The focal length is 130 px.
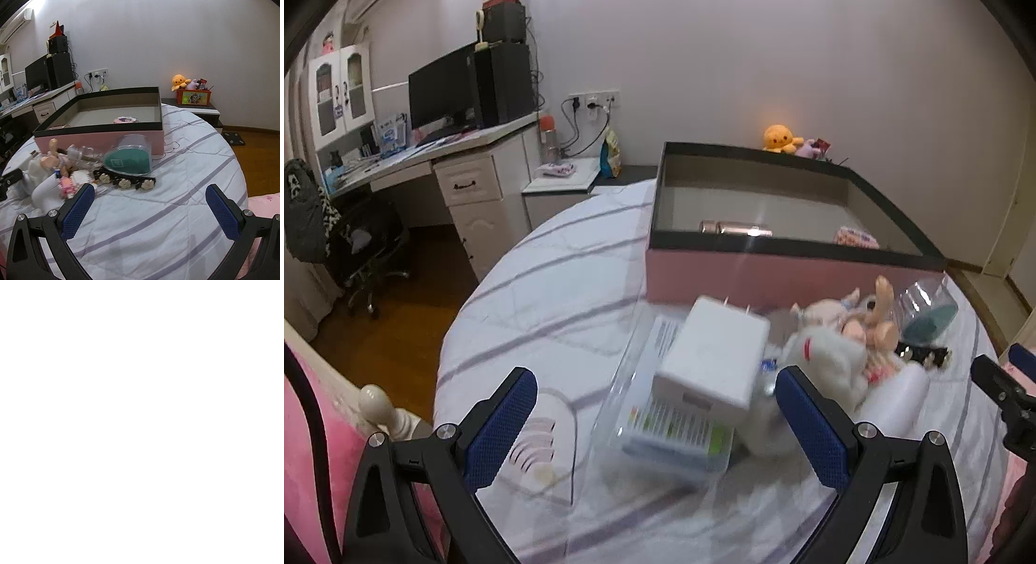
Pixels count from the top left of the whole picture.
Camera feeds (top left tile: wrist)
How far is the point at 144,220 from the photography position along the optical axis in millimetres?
127

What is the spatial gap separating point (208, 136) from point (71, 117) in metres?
0.38

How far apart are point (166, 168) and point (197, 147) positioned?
0.246 ft

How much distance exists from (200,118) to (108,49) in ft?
4.28

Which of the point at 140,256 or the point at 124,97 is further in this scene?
the point at 124,97

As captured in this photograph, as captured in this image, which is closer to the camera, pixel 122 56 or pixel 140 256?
pixel 140 256

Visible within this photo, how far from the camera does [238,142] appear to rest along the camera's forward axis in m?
1.26

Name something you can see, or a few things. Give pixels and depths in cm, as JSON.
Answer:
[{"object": "bed", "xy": [173, 215], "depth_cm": 12.8}, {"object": "box", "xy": [100, 137], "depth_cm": 20.7}]

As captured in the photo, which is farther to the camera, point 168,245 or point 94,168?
point 94,168

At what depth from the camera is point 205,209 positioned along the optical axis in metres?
0.13

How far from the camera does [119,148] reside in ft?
0.55

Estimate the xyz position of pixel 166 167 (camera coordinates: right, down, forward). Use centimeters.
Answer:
(3.9, 4.1, 18.9)

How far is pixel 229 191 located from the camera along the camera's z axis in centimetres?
13.8

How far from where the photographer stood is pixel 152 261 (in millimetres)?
86

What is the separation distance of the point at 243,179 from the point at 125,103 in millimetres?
363

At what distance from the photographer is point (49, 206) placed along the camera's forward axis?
112 mm

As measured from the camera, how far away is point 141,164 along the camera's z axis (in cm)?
17.2

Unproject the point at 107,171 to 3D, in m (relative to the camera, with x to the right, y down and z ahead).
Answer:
(-0.046, 0.045, 0.181)
